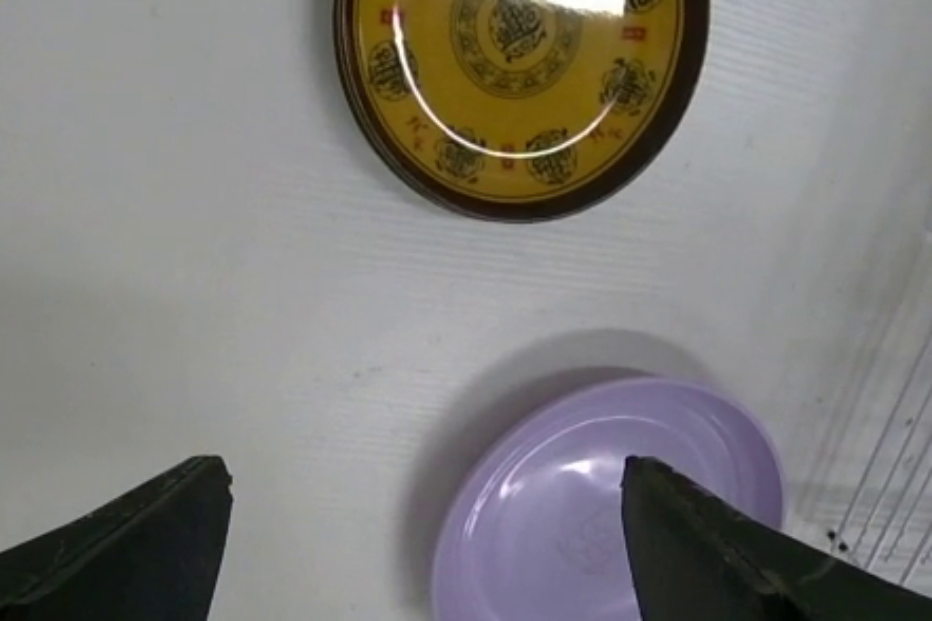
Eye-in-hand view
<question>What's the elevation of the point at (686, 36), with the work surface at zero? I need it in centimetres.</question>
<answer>1.8 cm</answer>
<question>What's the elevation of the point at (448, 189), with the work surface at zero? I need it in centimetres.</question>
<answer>1.8 cm</answer>
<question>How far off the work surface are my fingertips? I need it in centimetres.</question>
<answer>21.6 cm</answer>
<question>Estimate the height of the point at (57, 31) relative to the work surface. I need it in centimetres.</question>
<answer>0.0 cm</answer>
